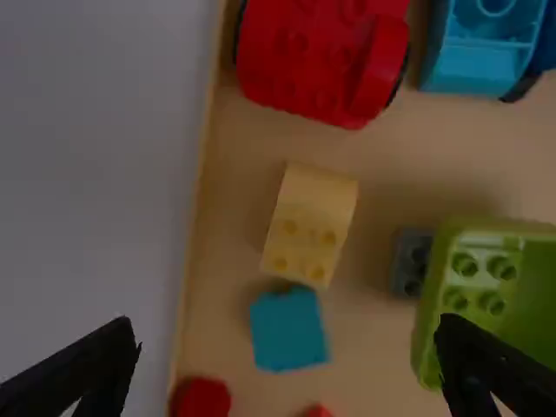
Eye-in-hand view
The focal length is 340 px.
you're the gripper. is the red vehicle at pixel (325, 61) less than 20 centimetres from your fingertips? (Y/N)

Y

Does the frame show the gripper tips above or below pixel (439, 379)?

above

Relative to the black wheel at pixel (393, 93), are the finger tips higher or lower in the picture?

lower

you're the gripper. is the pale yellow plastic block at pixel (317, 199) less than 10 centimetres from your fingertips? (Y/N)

Y

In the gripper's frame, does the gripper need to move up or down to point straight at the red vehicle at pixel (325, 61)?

up

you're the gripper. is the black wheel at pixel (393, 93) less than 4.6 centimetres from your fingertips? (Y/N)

N

